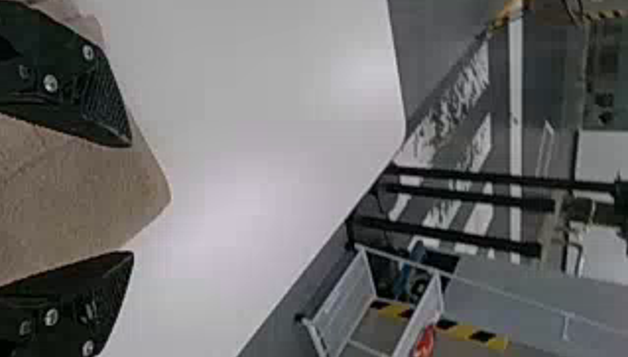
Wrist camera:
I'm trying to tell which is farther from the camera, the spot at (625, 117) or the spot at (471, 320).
The spot at (625, 117)

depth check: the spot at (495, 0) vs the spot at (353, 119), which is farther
The spot at (495, 0)

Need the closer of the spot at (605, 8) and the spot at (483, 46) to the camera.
The spot at (483, 46)

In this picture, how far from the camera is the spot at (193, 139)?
40 centimeters

